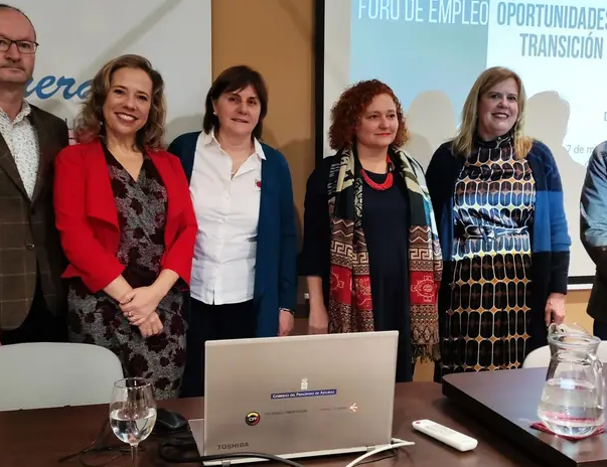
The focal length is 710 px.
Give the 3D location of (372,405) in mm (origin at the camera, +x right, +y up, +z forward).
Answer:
(129, -316, 1311)

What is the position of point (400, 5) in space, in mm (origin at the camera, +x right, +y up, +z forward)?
(420, 991, 3060)

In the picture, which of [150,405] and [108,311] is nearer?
[150,405]

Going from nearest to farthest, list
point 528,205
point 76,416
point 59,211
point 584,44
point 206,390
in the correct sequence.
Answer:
point 206,390, point 76,416, point 59,211, point 528,205, point 584,44

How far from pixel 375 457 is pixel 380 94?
1.59 m

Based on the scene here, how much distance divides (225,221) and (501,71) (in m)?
1.20

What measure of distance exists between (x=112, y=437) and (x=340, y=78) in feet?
6.56

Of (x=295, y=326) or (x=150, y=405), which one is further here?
(x=295, y=326)

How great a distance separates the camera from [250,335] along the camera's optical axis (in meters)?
2.58

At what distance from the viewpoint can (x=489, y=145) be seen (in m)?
2.71

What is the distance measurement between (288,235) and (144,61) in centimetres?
79

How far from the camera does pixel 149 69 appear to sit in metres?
2.35

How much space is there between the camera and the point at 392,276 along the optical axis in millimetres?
2579

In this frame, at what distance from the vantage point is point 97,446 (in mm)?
1352

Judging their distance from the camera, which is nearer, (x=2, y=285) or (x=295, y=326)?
(x=2, y=285)

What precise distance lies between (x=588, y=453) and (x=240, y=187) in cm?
160

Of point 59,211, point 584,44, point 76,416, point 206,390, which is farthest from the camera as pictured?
point 584,44

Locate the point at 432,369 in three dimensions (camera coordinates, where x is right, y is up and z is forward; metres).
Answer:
(0.60, -0.64, 3.31)

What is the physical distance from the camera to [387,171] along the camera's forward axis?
265 centimetres

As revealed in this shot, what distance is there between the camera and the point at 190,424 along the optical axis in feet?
4.81

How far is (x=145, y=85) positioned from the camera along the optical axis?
2307 millimetres

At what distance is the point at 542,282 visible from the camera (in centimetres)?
268

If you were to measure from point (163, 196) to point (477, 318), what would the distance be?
124cm
